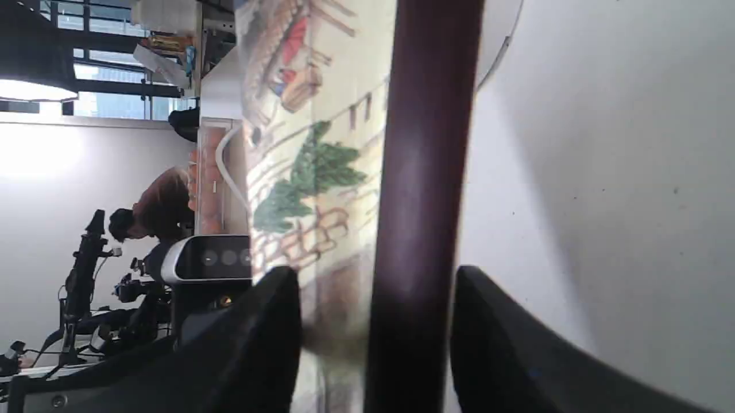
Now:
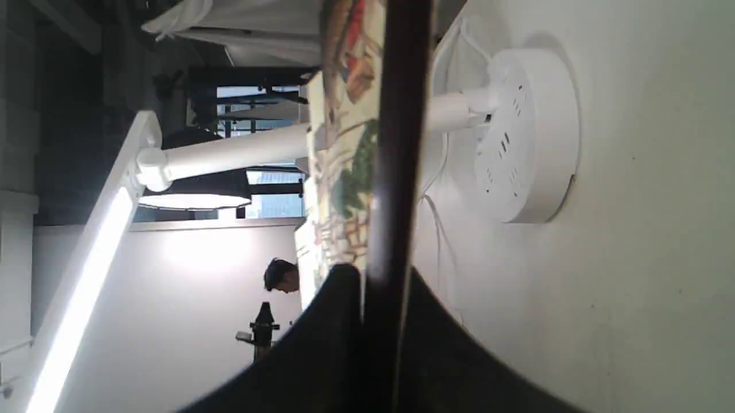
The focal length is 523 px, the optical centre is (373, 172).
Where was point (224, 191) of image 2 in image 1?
[43, 80]
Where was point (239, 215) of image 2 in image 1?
[65, 112]
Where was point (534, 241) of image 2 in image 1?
hidden
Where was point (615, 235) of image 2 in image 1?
[571, 114]
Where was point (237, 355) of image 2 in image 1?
[64, 268]
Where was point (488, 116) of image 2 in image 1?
out of view
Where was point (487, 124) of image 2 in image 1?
out of view
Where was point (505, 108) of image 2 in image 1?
out of view
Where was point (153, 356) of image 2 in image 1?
out of view
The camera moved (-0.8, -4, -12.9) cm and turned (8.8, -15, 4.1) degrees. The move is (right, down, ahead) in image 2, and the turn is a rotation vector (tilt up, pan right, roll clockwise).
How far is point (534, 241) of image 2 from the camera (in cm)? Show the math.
Match in image 1: hidden, so can't triangulate
Depth ≈ 45.2 cm
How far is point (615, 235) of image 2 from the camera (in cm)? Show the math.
Match in image 1: (571, 114)
Lens distortion: small
Without the rotation = (571, 114) rotated by (-8.8, 15, -4.1) degrees = (744, 171)
Parallax in x = 744 - 615 = 129 px
Pixels from centre = 744 - 373 = 371 px
Depth = (focal length × move right - pixels from centre × move ahead) / parallax = (523 × (-0.8) - 371 × (-12.9)) / 129 = (-418.4 - (-4785.9)) / 129 = 4367.5 / 129 = 33.9 cm
